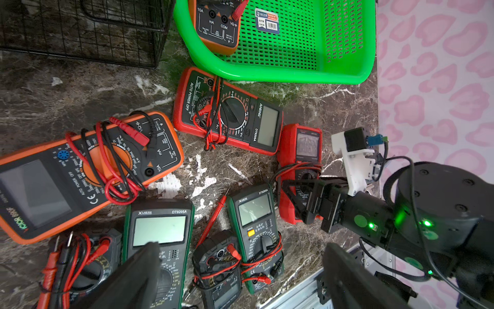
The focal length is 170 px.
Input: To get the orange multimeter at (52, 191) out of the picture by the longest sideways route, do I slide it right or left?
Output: right
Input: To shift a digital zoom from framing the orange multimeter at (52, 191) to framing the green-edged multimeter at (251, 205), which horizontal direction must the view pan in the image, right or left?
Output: right
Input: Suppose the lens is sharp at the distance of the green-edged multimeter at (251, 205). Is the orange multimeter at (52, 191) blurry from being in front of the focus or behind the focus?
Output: in front of the focus
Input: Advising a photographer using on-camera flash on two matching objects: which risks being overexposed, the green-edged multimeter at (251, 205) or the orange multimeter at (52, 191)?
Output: the orange multimeter
